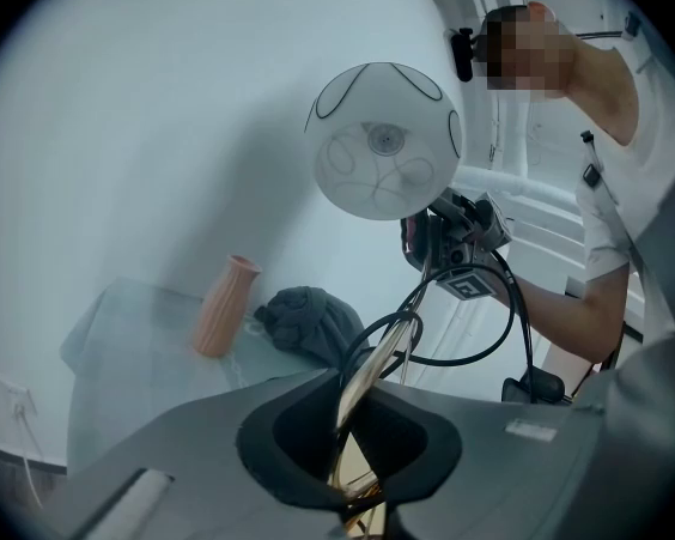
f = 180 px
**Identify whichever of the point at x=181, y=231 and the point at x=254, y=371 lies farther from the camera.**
The farther one is the point at x=181, y=231.

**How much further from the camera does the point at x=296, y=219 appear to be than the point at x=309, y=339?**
It's 11.0 cm deeper.

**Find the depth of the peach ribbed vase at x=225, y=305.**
Depth: 17.8 cm.

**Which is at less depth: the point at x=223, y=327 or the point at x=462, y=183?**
The point at x=223, y=327 is nearer the lens.

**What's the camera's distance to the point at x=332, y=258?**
Depth: 51.4 cm.

